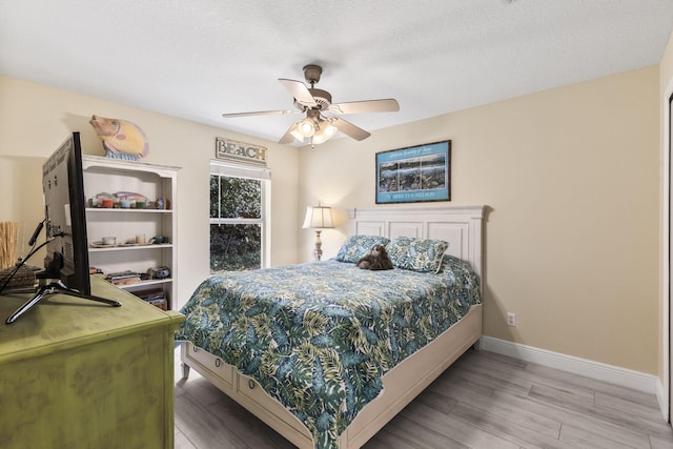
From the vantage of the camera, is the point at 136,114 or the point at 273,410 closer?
the point at 273,410

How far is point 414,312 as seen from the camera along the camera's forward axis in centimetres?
204

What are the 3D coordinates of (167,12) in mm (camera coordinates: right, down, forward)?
(-966, -1215, 1778)

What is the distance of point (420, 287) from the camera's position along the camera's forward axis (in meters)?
2.28

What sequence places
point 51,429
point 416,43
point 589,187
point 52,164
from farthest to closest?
point 589,187, point 416,43, point 52,164, point 51,429

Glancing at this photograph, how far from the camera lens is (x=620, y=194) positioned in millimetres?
2406

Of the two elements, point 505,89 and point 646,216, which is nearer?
point 646,216

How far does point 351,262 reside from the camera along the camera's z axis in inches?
133

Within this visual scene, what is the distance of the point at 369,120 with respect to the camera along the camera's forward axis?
3.57 metres

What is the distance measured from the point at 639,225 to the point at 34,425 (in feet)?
11.2

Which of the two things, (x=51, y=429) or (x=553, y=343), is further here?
(x=553, y=343)

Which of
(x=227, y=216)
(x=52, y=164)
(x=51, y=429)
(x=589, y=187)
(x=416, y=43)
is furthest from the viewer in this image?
(x=227, y=216)

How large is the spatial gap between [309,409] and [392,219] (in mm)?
2582

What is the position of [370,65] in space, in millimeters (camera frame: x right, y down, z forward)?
(258, -1200, 2350)

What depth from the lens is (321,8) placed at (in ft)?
5.71

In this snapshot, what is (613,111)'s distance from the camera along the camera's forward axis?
2.44 metres

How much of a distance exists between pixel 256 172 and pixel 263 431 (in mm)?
3237

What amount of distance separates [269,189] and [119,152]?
192 centimetres

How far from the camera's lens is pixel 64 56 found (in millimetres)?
2250

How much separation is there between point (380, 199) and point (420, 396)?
227 centimetres

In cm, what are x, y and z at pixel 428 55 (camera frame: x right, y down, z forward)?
(65, -120, 221)

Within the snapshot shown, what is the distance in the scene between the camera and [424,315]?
2121mm

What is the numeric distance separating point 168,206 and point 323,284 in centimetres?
211
